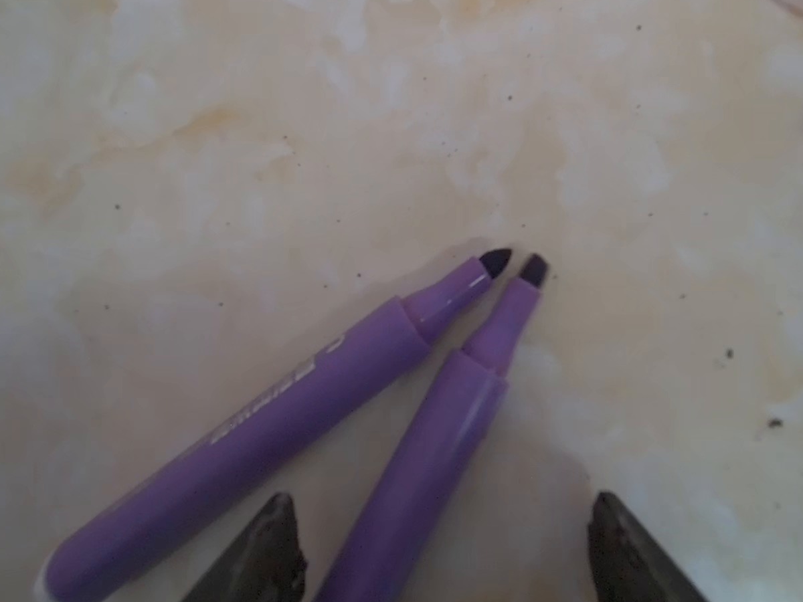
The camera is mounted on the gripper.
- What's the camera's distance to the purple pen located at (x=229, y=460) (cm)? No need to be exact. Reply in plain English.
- The purple pen located at (x=229, y=460) lies at roughly 10 cm from the camera.
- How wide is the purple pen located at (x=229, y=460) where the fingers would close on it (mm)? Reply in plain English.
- To grasp the purple pen located at (x=229, y=460), the gripper must open about 15 mm.
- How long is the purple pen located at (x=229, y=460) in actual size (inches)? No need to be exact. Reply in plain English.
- The estimated length of the purple pen located at (x=229, y=460) is 5 in.
